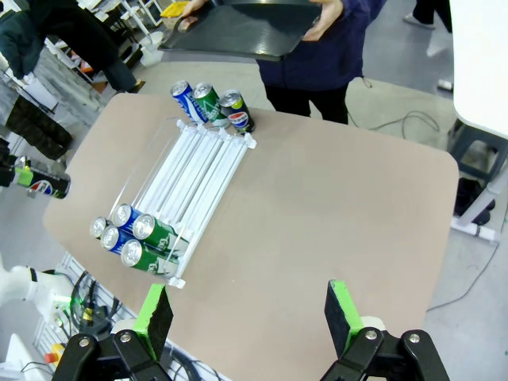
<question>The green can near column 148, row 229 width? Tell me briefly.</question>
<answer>About 2.0 inches.</answer>
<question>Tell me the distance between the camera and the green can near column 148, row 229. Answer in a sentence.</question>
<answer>I'd say 20.0 inches.</answer>
